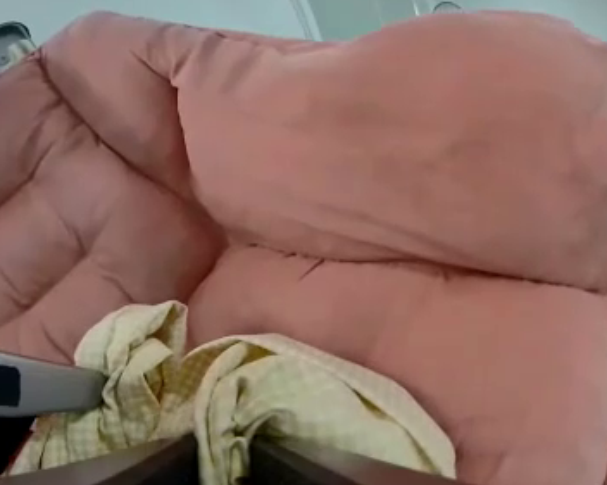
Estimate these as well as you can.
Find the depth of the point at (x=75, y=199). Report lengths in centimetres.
25.3
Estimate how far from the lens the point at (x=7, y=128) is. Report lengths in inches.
8.3
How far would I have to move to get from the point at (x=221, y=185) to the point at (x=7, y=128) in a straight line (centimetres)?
33.3
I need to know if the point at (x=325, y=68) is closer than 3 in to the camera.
No.
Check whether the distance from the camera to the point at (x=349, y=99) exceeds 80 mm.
Yes.
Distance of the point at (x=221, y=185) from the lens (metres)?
0.260
